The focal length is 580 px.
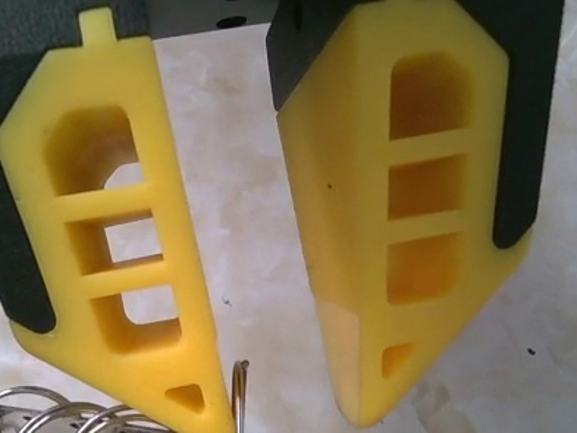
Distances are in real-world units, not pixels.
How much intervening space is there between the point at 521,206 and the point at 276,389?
22.2cm

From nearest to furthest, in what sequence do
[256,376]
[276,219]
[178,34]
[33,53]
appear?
[33,53] < [178,34] < [256,376] < [276,219]

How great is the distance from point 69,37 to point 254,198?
0.29 metres

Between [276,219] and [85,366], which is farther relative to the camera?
[276,219]

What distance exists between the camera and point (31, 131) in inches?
2.55

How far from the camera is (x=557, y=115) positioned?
434 millimetres

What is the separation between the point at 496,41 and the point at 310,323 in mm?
246

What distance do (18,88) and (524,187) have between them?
65 millimetres

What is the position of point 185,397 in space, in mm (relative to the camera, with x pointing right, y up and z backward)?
(-15, -27, -84)

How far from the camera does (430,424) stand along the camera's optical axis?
284 millimetres

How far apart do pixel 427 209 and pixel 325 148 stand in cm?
1.7

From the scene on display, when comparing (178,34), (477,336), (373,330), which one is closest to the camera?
(373,330)

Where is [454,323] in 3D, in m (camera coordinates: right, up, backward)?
(0.024, -0.016, -0.087)

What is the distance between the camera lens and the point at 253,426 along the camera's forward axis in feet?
0.89

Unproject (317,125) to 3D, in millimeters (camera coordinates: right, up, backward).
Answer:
(4, 14, -91)

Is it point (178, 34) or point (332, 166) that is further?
point (178, 34)

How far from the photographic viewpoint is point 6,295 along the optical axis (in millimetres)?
70

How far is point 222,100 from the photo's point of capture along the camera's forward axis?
395 millimetres

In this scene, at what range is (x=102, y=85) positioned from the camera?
0.213ft

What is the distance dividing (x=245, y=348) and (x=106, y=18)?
24.6 centimetres

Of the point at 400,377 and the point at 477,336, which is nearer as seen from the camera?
the point at 400,377

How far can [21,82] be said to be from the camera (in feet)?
0.21

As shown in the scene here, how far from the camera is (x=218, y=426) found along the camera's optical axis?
0.273 feet
